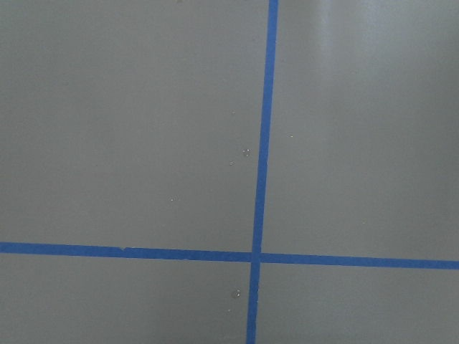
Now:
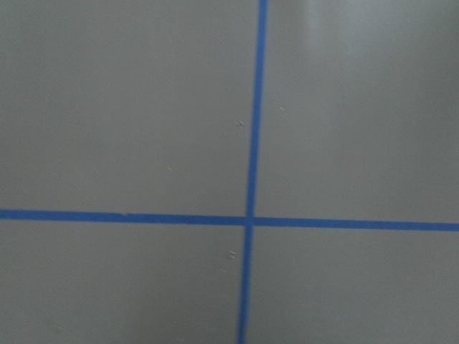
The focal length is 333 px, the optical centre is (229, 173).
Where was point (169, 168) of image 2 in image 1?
[172, 200]
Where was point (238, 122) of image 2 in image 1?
[246, 152]
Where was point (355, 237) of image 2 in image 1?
[368, 275]
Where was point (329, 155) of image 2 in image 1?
[342, 187]
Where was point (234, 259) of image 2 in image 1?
[238, 298]
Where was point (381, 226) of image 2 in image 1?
[396, 263]
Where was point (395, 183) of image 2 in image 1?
[412, 218]
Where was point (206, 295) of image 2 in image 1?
[208, 336]
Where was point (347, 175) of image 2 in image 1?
[361, 208]
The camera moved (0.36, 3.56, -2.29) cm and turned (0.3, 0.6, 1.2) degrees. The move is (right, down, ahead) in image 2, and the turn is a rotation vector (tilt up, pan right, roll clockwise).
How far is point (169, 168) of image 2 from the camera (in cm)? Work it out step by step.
Same point in image 1: (172, 200)
Lens distortion: small
Corrected for the turn = (172, 200) rotated by (-0.3, -0.6, -1.2) degrees = (169, 203)
Shift in y = 203 - 168 = 35 px
Pixels from centre = 203 - 173 = 30 px
Depth = (focal length * move down - pixels from centre * move ahead) / shift = (333 * 3.56 - 30 * (-2.29)) / 35 = (1185.48 - (-68.7)) / 35 = 1254.18 / 35 = 35.8 cm
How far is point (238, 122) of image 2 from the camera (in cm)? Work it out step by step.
Same point in image 1: (246, 152)
Lens distortion: small
Corrected for the turn = (246, 152) rotated by (-0.3, -0.6, -1.2) degrees = (242, 153)
Shift in y = 153 - 122 = 31 px
Pixels from centre = 153 - 173 = -20 px
Depth = (focal length * move down - pixels from centre * move ahead) / shift = (333 * 3.56 - (-20) * (-2.29)) / 31 = (1185.48 - 45.8) / 31 = 1139.68 / 31 = 36.8 cm
